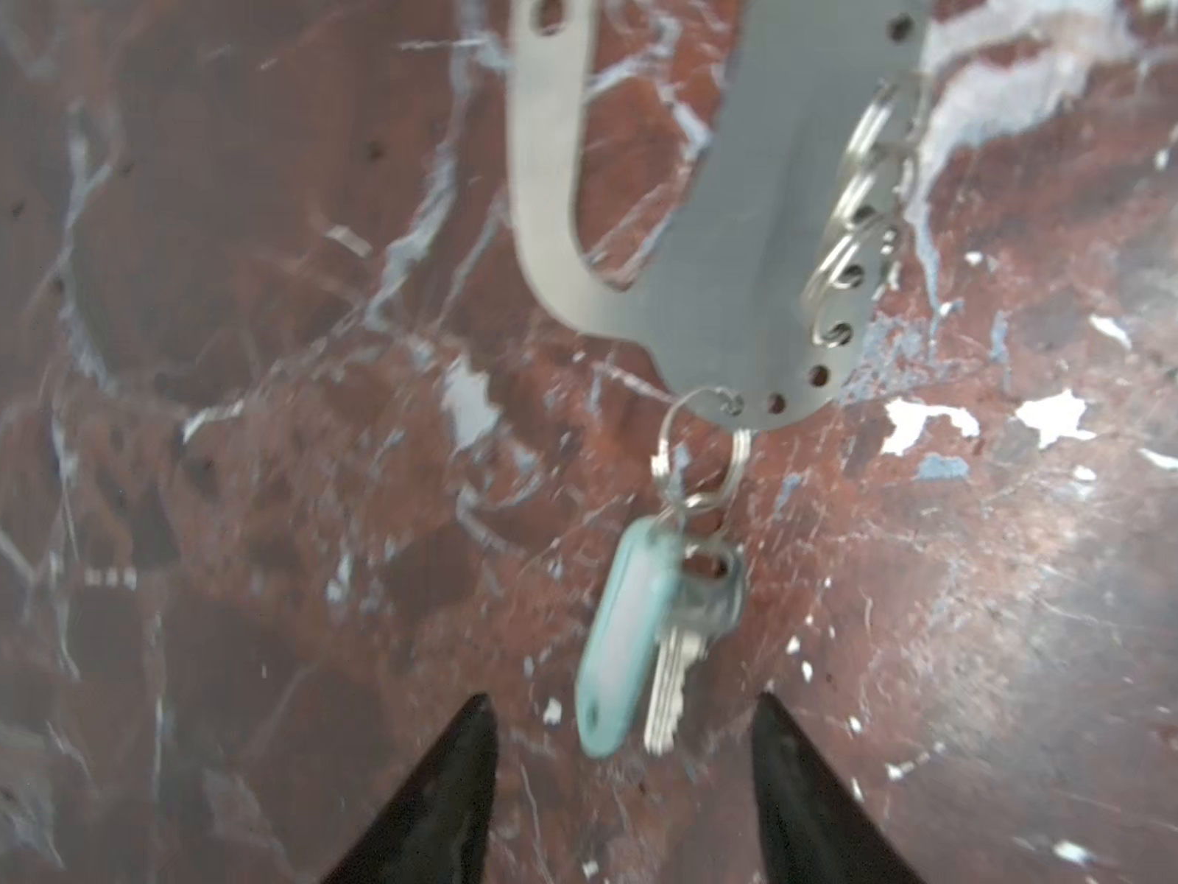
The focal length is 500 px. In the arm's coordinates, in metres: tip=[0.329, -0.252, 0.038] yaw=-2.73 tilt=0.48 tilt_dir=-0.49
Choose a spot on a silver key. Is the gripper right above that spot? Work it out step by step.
Silver key: pixel (707, 609)
Going straight down, the gripper lands at: (643, 675)
Error right in the picture: about 0.014 m
Error up in the picture: about 0.014 m
Picture right, in the arm's axes = (cos(yaw), sin(yaw)) = (cos(-2.73), sin(-2.73)) = (-0.916, -0.400)
Picture up, in the arm's axes = (-sin(yaw), cos(yaw)) = (0.400, -0.916)
Move = error right * picture right + error up * picture up = 0.014 * (-0.916, -0.400) + 0.014 * (0.400, -0.916) = (-0.007, -0.018) m
Target = tip + move = (0.329, -0.252) + (-0.007, -0.018) = (0.322, -0.270) m
Distance to move = sqrt((-0.007)^2 + (-0.018)^2) = 0.019 m
Lined up (within 0.02 m)? 0.019 < 0.02, so yes
